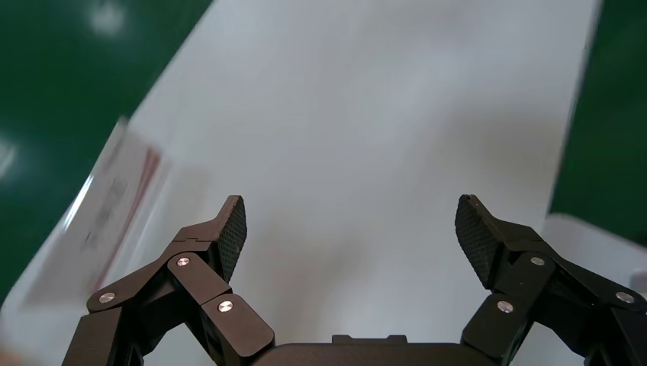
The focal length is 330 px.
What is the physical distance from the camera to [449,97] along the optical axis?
50.1cm

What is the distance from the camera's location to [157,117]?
17.19 inches

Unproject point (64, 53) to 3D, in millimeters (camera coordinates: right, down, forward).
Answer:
(-352, -181, 445)

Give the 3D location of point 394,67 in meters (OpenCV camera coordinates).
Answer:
(0.106, -0.181, 0.501)

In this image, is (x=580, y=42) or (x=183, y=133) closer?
(x=183, y=133)

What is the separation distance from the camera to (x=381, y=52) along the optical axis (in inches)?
19.89

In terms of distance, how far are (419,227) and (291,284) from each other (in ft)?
0.61

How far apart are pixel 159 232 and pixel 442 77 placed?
0.46m

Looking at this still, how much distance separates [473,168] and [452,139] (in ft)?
0.17

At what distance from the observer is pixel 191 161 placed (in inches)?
16.85

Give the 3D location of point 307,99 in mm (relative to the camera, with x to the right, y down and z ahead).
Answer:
(-23, -124, 470)

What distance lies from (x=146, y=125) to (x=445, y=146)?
1.349 feet

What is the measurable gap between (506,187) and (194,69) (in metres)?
0.47

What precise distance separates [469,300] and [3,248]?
572 millimetres

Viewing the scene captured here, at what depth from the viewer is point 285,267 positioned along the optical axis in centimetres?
41.5

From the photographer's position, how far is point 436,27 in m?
0.53

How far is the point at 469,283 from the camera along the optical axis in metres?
0.44

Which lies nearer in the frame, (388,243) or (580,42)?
(388,243)

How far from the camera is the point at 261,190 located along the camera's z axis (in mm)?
433

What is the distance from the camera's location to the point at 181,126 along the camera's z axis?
0.44 meters
